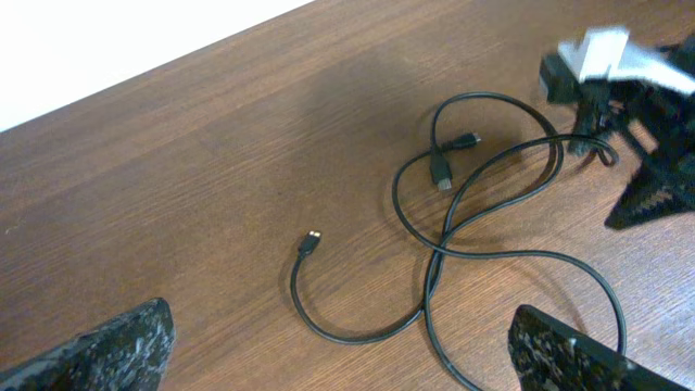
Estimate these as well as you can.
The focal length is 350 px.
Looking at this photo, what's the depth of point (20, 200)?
Approximately 42.7 cm.

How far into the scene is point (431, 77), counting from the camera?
Maybe 47.2 cm.

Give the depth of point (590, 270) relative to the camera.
It's 33.8 cm away.

